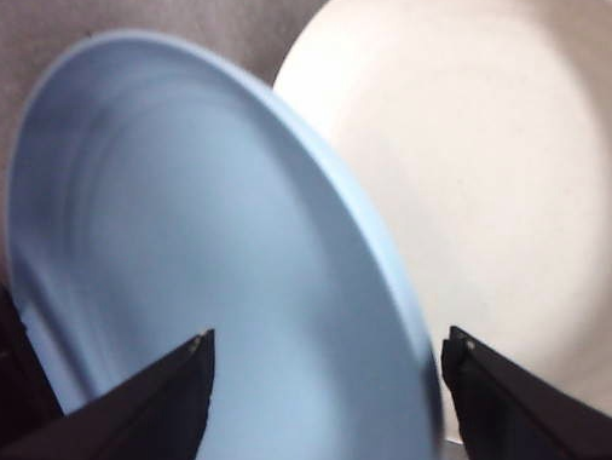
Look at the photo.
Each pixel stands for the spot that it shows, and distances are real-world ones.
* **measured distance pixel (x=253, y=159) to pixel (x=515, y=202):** 12 cm.
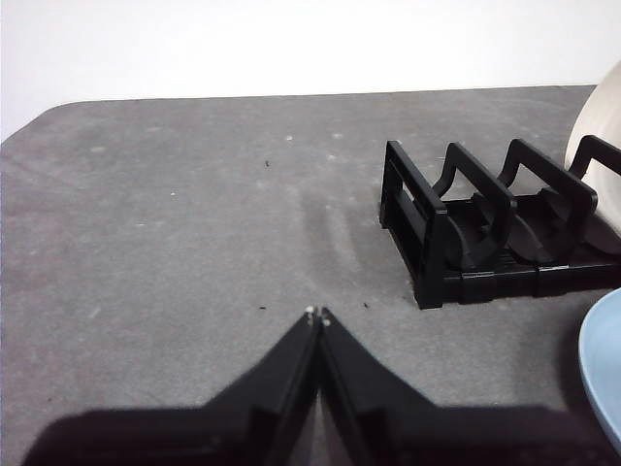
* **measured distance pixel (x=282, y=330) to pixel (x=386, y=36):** 60 cm.
